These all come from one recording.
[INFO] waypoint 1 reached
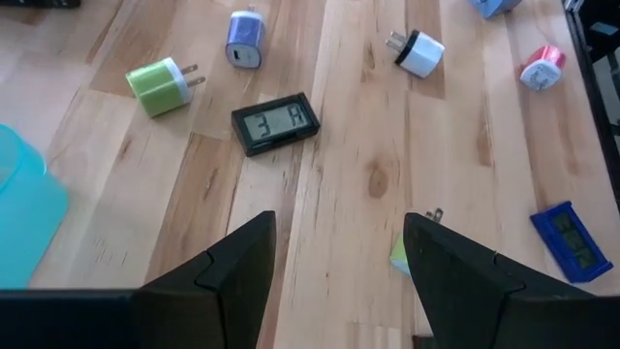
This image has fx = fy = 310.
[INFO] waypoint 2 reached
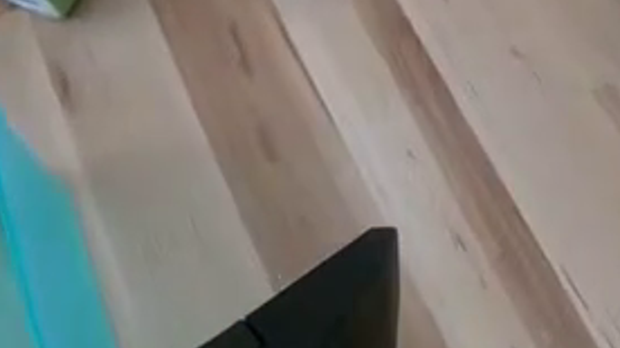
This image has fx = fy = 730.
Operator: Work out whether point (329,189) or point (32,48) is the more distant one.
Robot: Point (32,48) is farther.
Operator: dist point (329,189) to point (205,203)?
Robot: Just about 0.044 m.
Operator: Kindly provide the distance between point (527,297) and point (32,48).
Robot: Estimated: 0.211 m.
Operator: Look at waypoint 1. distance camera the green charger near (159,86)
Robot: 0.220 m or so.
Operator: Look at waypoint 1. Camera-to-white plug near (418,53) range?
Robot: 0.290 m.
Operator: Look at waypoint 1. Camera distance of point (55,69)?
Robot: About 0.238 m from the camera.
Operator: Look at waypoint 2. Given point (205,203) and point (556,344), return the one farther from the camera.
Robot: The more distant is point (205,203).
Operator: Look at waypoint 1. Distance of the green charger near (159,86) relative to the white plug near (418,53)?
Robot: Around 0.223 m, point to point.
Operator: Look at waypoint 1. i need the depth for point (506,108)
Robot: It's roughly 0.324 m from the lens.
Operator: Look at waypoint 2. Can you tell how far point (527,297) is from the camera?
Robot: 0.240 m or so.
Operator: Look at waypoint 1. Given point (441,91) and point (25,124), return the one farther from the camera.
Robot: Farther: point (441,91)
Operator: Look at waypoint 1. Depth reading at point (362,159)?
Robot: It's about 0.266 m away.
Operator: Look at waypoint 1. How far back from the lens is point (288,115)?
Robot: Around 0.253 m.
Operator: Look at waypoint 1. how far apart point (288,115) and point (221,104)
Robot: I get 0.056 m.
